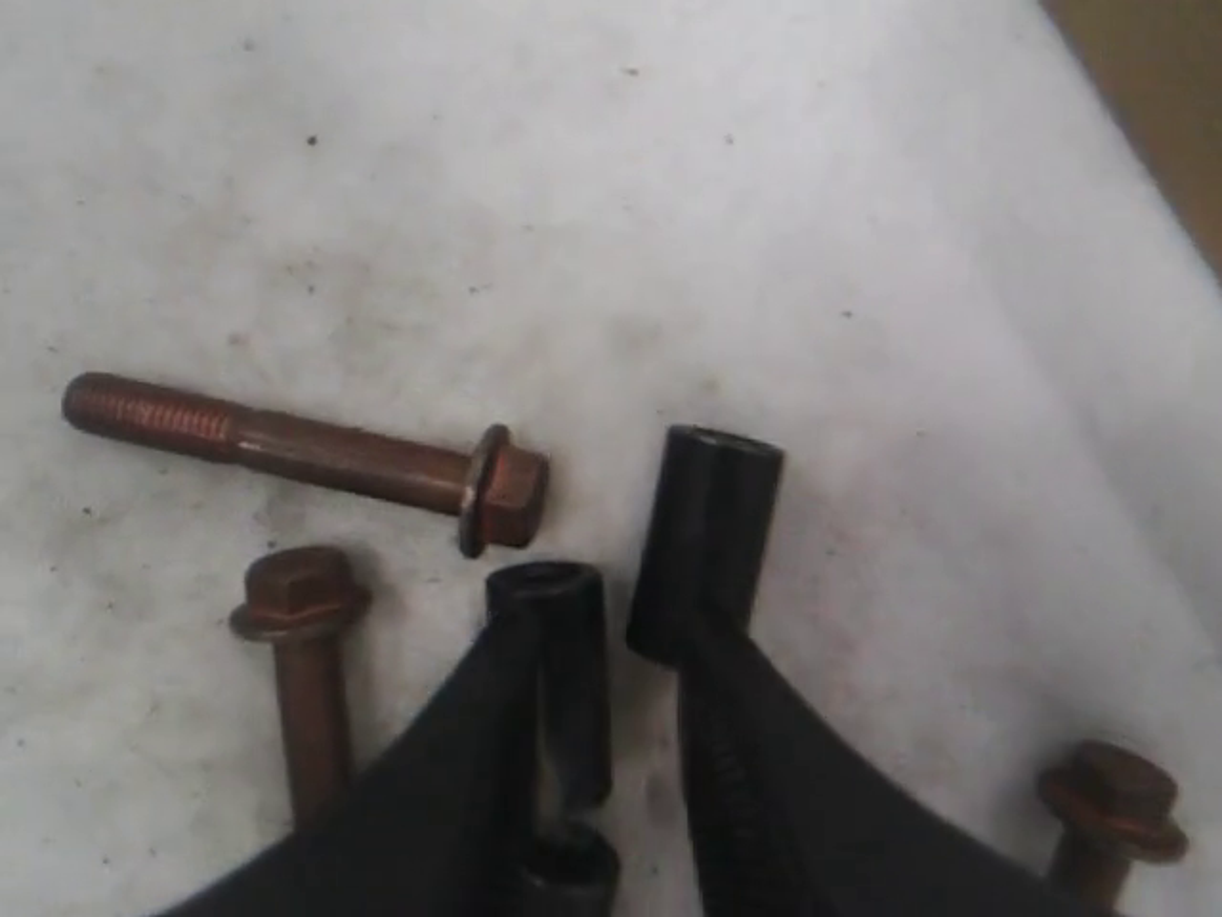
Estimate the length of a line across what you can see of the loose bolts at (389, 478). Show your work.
Actual size ≈ 6.4 cm
Edges: (137, 444), (545, 500)
Apparent size = sqrt((545 - 137)^2 + (500 - 444)^2) = 412 px
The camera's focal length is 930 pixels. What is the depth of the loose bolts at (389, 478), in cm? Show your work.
Distance from the camera = focal length * actual size / apparent size = 930 * 6.4 / 412 = 14.4 cm
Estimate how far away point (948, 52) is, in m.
0.143
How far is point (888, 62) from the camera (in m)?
0.143
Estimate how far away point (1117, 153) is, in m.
0.143
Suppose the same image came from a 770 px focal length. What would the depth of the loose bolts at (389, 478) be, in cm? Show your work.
Distance from the camera = focal length * actual size / apparent size = 770 * 6.4 / 412 = 12.0 cm
